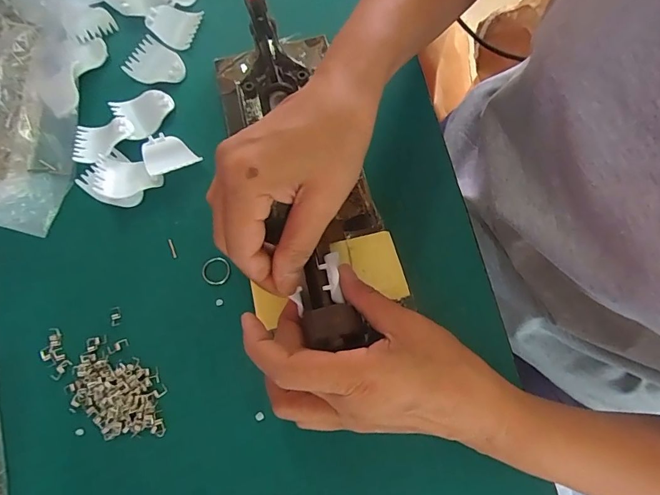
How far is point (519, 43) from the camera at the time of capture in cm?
60.3

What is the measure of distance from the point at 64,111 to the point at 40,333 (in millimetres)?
180

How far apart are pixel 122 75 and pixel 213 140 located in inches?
4.09

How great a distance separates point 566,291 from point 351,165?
0.212 m

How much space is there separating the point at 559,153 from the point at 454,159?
0.559 feet

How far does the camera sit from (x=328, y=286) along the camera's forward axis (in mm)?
256

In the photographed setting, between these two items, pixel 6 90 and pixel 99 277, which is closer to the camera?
pixel 99 277

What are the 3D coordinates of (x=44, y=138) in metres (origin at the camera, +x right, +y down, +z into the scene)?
(-0.232, -0.089, 0.352)

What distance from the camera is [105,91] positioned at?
0.360 meters

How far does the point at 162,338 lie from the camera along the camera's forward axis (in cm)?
30.6

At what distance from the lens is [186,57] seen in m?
0.370

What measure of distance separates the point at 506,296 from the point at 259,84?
269mm

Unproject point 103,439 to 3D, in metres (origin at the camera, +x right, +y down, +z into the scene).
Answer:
(-0.152, 0.129, 0.286)

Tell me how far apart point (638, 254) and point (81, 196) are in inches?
14.88

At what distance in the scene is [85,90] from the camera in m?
0.360

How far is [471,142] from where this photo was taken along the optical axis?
41.7cm

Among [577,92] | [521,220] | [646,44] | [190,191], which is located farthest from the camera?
[190,191]

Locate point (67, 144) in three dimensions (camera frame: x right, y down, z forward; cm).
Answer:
(-21.2, -8.3, 35.0)

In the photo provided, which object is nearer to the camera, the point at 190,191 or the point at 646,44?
the point at 646,44

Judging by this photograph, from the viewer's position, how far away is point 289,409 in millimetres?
245

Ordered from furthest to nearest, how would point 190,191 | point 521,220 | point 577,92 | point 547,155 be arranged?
point 190,191, point 521,220, point 547,155, point 577,92

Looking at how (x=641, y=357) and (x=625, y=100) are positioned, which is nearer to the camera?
(x=625, y=100)

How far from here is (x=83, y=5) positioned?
37.5 centimetres
